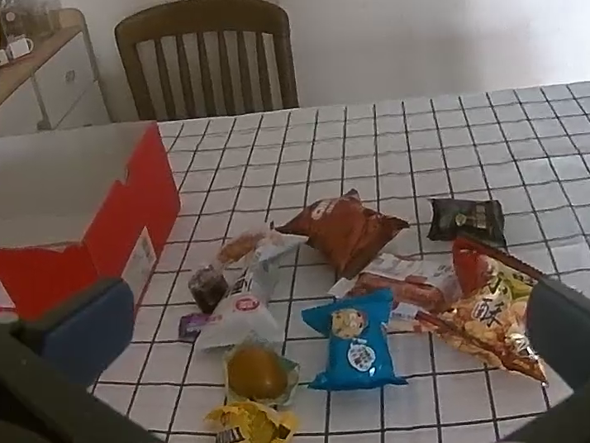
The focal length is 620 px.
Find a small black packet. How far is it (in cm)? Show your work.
Pixel: (477, 220)
Edge pixels: (433, 217), (503, 224)
Apparent size = sqrt((503 - 433)^2 + (224 - 217)^2) = 70 px
Physical size ≈ 6.3 cm
Distance = focal length * physical size / apparent size = 620 * 6.3 / 70 = 55.8 cm
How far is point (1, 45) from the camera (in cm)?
122.6
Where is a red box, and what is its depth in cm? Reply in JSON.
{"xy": [13, 220], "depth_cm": 65.8}
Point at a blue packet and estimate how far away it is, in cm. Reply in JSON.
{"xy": [353, 325], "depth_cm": 41.1}
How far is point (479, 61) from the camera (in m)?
1.443
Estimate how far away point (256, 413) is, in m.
0.360
